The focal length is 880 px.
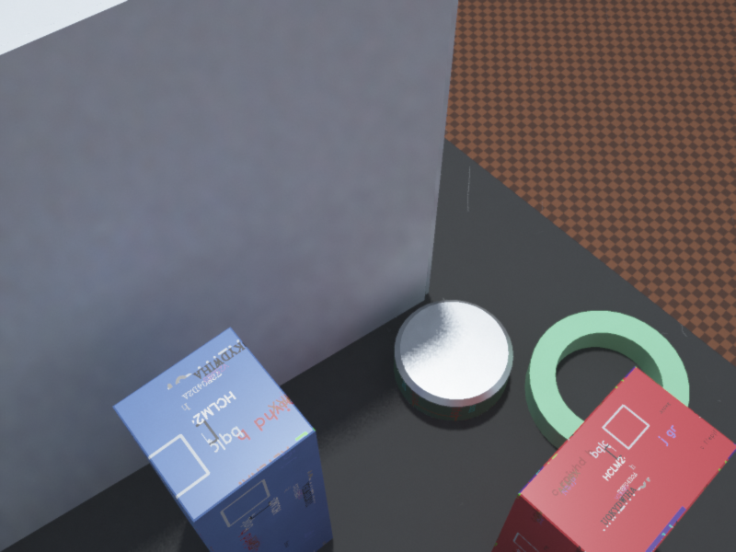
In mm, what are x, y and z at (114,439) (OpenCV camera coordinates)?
(-163, 105, 567)

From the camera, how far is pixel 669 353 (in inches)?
25.07

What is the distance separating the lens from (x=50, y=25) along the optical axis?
316 millimetres

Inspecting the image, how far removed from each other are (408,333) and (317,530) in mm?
156

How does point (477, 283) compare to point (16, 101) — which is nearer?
point (16, 101)

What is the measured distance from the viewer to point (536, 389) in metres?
0.623

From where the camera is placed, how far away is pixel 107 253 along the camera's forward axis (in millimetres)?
423

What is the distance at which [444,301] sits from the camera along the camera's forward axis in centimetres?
65.0

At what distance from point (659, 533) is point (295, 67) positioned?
0.280 metres

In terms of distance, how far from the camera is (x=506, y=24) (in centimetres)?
174.6

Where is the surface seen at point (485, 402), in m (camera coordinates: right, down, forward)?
(0.082, 0.089, 0.617)

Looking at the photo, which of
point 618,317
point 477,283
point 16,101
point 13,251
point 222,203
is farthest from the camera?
point 477,283

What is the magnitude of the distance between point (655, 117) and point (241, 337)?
126.5 cm

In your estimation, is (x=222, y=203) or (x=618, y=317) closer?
(x=222, y=203)

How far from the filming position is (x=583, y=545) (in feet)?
1.382

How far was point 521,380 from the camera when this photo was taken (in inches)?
25.72

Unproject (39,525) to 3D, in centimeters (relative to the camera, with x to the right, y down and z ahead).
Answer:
(-22.3, 16.9, 59.7)

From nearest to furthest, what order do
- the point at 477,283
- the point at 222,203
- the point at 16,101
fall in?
the point at 16,101, the point at 222,203, the point at 477,283

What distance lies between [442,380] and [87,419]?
23.7 centimetres

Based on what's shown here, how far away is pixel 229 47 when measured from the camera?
1.210 feet

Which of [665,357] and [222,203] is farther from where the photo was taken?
[665,357]

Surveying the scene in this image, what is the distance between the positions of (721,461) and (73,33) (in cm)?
35.9

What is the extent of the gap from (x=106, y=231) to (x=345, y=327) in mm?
262
